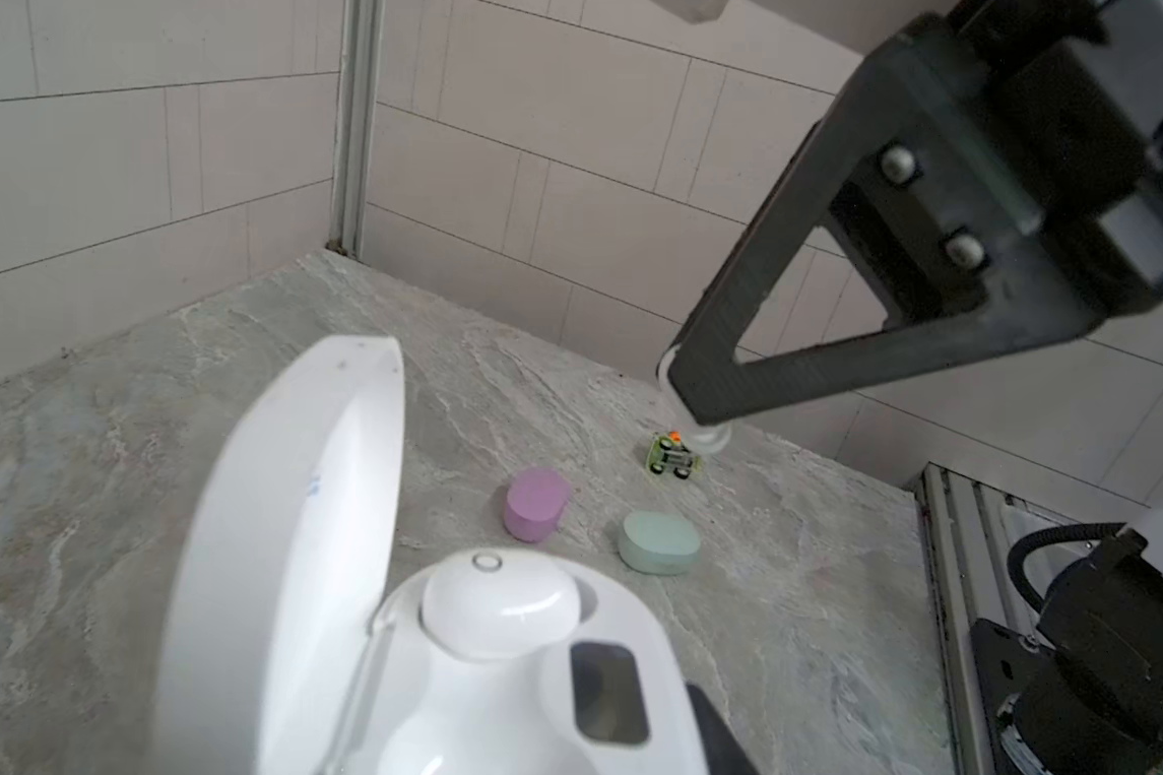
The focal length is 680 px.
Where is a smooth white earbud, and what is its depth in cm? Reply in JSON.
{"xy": [500, 600], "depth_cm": 8.4}
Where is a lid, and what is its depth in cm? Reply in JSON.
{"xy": [282, 570], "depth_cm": 6.5}
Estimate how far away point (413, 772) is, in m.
0.068
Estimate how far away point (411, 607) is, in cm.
8.3
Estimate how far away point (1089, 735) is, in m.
0.386
